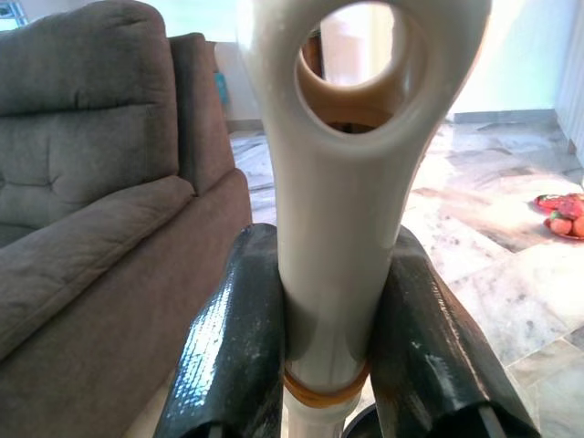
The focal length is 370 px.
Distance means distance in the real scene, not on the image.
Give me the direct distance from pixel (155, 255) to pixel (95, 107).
Around 37.9 cm.
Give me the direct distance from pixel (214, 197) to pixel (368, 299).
Around 95.8 cm.
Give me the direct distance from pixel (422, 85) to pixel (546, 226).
Around 162.8 cm.
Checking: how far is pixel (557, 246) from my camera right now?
Around 129.6 cm.
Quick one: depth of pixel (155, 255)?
Around 83.6 cm.
